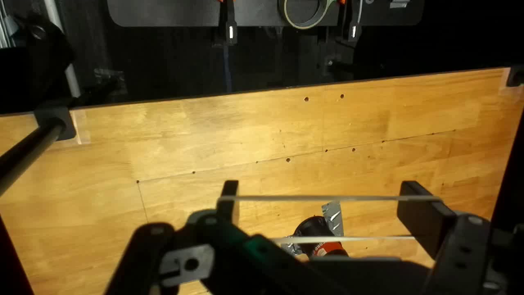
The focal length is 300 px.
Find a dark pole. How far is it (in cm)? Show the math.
Pixel: (24, 153)
Opposite edges: (16, 144), (33, 161)
Size in the image = sqrt((33 - 16)^2 + (161 - 144)^2) = 24 px
Physical size ≈ 3.0 cm
Distance = focal length * physical size / size in the image = 300 * 3.0 / 24 = 37.5 cm
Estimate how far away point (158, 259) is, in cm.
9.3
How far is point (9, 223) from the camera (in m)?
0.521
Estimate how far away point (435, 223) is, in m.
0.128
